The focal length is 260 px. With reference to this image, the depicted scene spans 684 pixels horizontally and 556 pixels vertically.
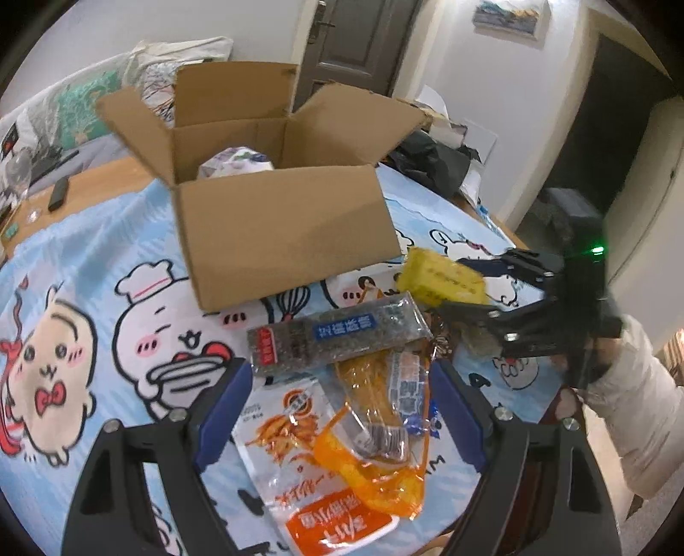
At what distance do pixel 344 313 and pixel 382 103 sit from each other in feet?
0.62

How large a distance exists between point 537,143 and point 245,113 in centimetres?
167.6

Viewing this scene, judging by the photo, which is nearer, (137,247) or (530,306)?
(530,306)

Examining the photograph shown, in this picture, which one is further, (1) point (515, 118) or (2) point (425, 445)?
(1) point (515, 118)

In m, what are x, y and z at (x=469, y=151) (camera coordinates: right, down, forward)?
(0.279, -0.300, 0.462)

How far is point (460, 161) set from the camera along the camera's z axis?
1.404 feet

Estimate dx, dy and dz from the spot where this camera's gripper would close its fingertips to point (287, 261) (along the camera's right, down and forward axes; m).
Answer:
(-0.028, -0.050, 0.007)

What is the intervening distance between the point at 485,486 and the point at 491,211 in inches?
73.56

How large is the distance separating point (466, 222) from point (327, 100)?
30.5 centimetres

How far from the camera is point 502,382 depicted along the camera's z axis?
8.21 inches

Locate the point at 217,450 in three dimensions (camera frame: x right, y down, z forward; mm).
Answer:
(-41, 54, 68)

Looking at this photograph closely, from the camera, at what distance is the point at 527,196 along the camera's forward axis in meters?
1.33

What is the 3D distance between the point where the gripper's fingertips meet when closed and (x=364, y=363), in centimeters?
6.0

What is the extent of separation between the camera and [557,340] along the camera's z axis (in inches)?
5.76

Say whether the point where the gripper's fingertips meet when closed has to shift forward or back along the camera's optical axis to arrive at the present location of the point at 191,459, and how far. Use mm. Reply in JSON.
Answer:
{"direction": "back", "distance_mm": 77}

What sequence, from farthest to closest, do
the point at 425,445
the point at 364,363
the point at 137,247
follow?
the point at 137,247 → the point at 364,363 → the point at 425,445

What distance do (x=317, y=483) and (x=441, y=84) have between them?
231.2 centimetres

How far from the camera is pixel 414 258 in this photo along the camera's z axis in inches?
9.46

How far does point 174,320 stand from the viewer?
0.18 metres

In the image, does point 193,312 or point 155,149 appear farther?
point 193,312

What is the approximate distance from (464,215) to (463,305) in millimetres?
287

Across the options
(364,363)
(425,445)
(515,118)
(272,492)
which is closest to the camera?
(272,492)

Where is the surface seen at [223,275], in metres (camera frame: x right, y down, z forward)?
(-0.058, -0.007, 0.121)

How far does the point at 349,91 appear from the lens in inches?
8.51

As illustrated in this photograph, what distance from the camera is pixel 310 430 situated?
150 millimetres

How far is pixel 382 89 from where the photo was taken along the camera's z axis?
1.73m

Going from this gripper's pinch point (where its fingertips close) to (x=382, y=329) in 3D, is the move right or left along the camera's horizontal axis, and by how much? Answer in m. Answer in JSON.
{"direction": "right", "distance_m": 0.030}
